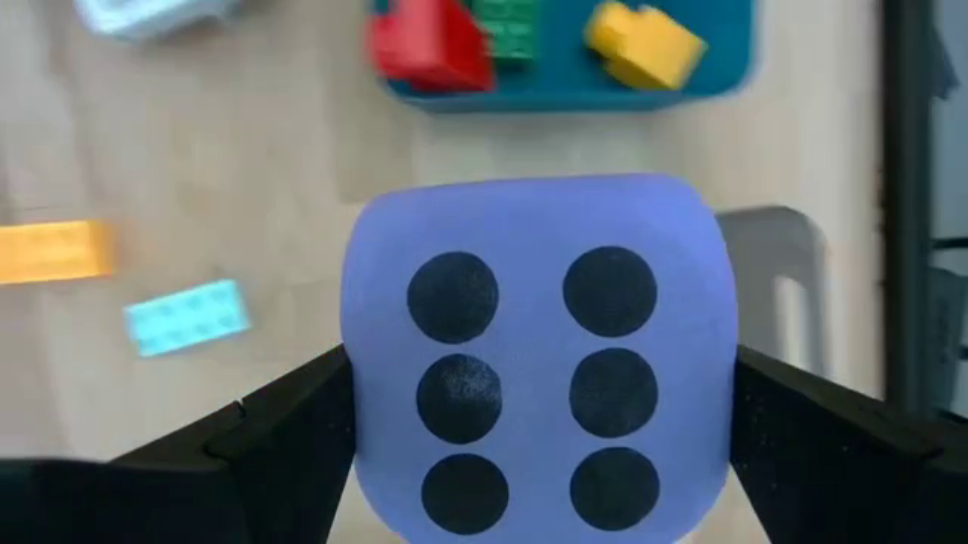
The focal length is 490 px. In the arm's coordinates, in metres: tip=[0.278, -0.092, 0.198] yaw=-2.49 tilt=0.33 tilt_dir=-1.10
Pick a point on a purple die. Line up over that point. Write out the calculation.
Purple die: at (539, 309)
Going straight down, the gripper lands at: (533, 357)
Gap right in the picture: about -0.002 m
Gap up in the picture: about 0.013 m
Picture right, in the arm's axes = (cos(yaw), sin(yaw)) = (cos(-2.49), sin(-2.49)) = (-0.795, -0.606)
Picture up, in the arm's axes = (-sin(yaw), cos(yaw)) = (0.606, -0.795)
Move = gap right * picture right + gap up * picture up = -0.002 * (-0.795, -0.606) + 0.013 * (0.606, -0.795) = (0.009, -0.009) m
Goal = tip + move = (0.278, -0.092) + (0.009, -0.009) = (0.287, -0.101) m
Distance to move = sqrt(0.009^2 + (-0.009)^2) = 0.013 m
Lined up already (within 0.02 m)? 0.013 < 0.02, so yes
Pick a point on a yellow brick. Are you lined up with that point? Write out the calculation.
Yellow brick: at (52, 251)
Going straight down, the gripper lands at: (533, 357)
Gap right in the picture: about -0.239 m
Gap up in the picture: about 0.024 m
Picture right, in the arm's axes = (cos(yaw), sin(yaw)) = (cos(-2.49), sin(-2.49)) = (-0.795, -0.606)
Picture up, in the arm's axes = (-sin(yaw), cos(yaw)) = (0.606, -0.795)
Move = gap right * picture right + gap up * picture up = -0.239 * (-0.795, -0.606) + 0.024 * (0.606, -0.795) = (0.205, 0.126) m
Goal = tip + move = (0.278, -0.092) + (0.205, 0.126) = (0.483, 0.034) m
Distance to move = sqrt(0.205^2 + 0.126^2) = 0.241 m
Lined up (within 0.02 m)? 0.241 >= 0.02, so no
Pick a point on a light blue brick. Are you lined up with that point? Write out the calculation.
Light blue brick: at (186, 318)
Going straight down, the gripper lands at: (533, 357)
Gap right in the picture: about -0.175 m
Gap up in the picture: about -0.015 m (as if seen from straight overhead; perspective puts the point's pixel above the landing spot)
Picture right, in the arm's axes = (cos(yaw), sin(yaw)) = (cos(-2.49), sin(-2.49)) = (-0.795, -0.606)
Picture up, in the arm's axes = (-sin(yaw), cos(yaw)) = (0.606, -0.795)
Move = gap right * picture right + gap up * picture up = -0.175 * (-0.795, -0.606) + (-0.015) * (0.606, -0.795) = (0.130, 0.118) m
Goal = tip + move = (0.278, -0.092) + (0.130, 0.118) = (0.408, 0.026) m
Distance to move = sqrt(0.130^2 + 0.118^2) = 0.176 m
Lined up (within 0.02 m)? 0.176 >= 0.02, so no
